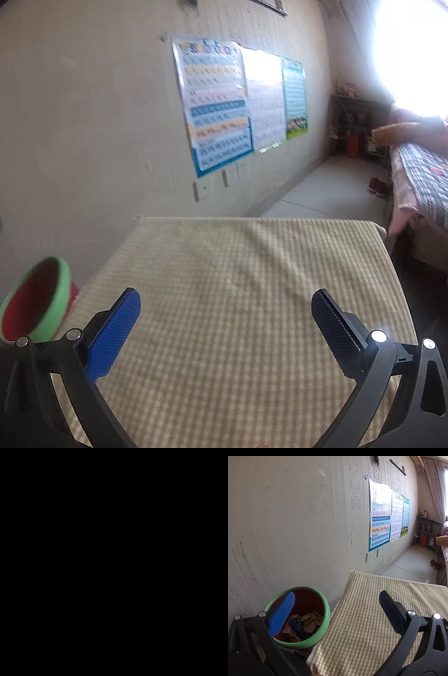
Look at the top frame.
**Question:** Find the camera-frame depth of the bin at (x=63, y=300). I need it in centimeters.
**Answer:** 27.0 centimeters

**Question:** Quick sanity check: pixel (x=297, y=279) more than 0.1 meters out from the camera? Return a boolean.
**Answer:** true

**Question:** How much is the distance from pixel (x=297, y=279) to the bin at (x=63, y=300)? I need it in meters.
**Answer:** 0.390 meters

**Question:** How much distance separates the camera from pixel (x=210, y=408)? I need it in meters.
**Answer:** 0.159 meters

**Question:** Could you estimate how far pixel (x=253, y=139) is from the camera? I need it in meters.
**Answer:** 1.027 meters

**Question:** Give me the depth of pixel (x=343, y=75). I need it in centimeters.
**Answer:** 177.8 centimeters

